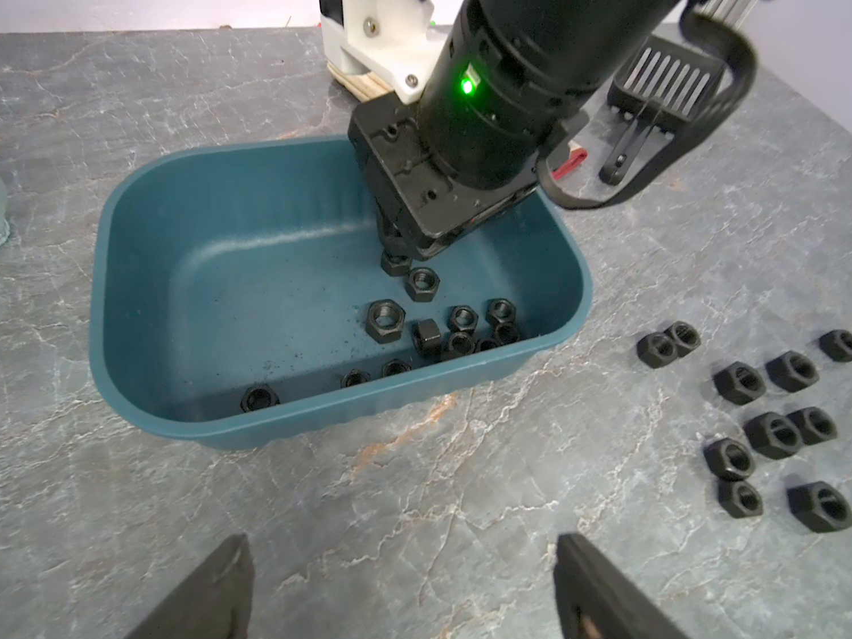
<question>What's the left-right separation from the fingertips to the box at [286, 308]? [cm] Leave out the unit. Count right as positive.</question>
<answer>-7.3</answer>
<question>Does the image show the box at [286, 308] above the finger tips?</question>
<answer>yes</answer>
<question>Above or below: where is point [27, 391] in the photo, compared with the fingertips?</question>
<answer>above</answer>
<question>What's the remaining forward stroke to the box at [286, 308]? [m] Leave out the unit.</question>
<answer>0.171</answer>
